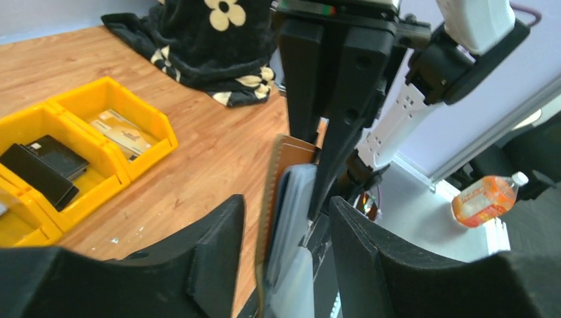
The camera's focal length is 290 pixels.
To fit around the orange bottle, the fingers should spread 10.7 centimeters.
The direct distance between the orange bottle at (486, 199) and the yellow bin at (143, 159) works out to 83.9 centimeters.
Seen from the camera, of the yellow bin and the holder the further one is the yellow bin.
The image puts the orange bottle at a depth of 76.0 centimeters.
